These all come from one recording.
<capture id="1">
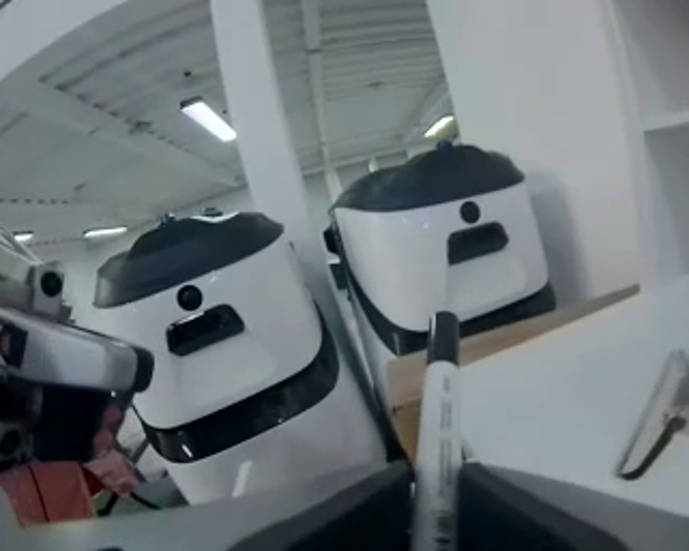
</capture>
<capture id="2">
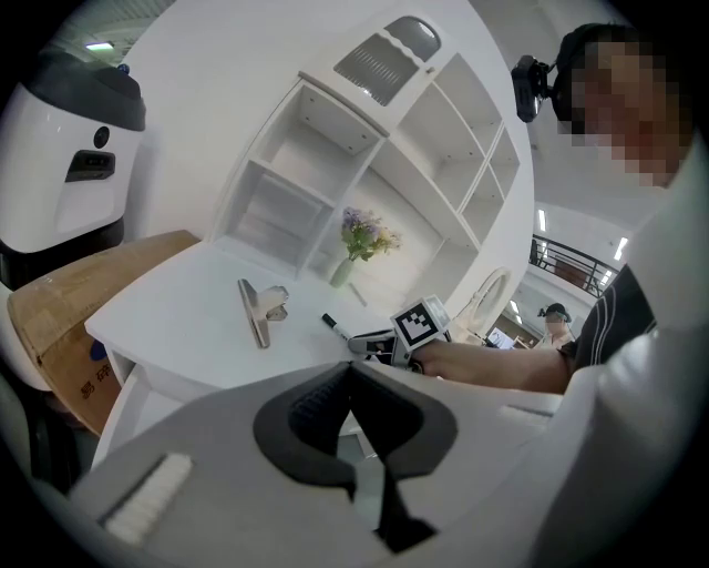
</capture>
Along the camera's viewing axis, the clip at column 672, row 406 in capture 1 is 6 inches out.
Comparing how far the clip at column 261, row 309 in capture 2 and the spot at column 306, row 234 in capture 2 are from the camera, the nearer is the clip at column 261, row 309 in capture 2.
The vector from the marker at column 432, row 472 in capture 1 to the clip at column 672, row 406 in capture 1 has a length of 9 inches.
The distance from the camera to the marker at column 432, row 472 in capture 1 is 4 inches.
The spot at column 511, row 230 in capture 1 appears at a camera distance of 29 inches.
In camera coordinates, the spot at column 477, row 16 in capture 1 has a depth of 38 inches.
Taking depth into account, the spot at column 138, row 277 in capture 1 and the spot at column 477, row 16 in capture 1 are 53 inches apart.
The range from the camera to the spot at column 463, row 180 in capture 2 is 23 inches.
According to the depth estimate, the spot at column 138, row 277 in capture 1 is 27 inches from the camera.
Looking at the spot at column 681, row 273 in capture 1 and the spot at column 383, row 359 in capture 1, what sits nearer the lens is the spot at column 681, row 273 in capture 1.
